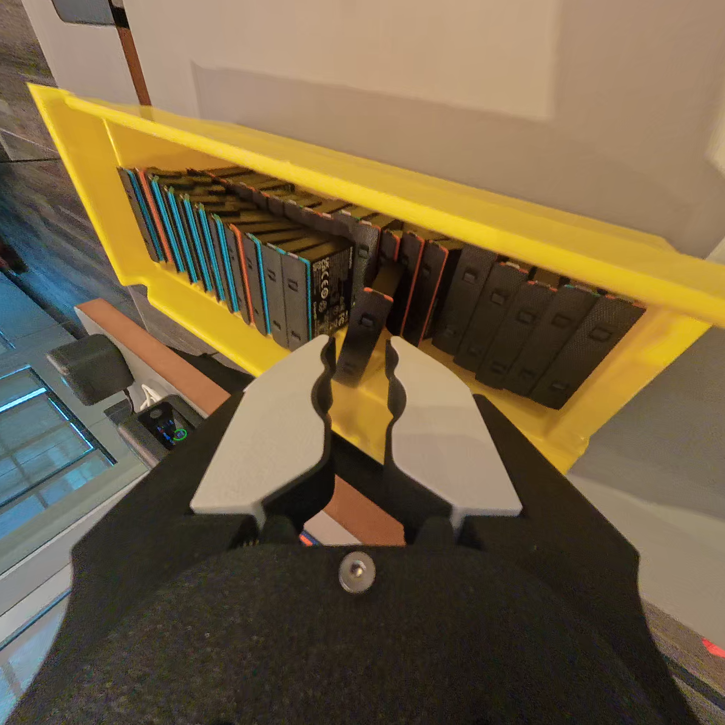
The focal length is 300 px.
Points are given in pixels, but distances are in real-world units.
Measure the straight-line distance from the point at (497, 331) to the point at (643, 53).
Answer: About 104 millimeters.
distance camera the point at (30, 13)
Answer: Approximately 286 millimeters.
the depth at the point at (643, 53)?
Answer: Approximately 104 millimeters.
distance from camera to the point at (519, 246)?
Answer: Close to 64 millimeters.
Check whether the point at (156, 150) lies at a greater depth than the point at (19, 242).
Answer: no
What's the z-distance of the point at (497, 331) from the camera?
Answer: It's 140 millimeters away.
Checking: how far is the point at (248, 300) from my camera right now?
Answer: Close to 175 millimeters.
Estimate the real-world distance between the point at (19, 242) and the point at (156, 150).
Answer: It's about 6064 millimeters.
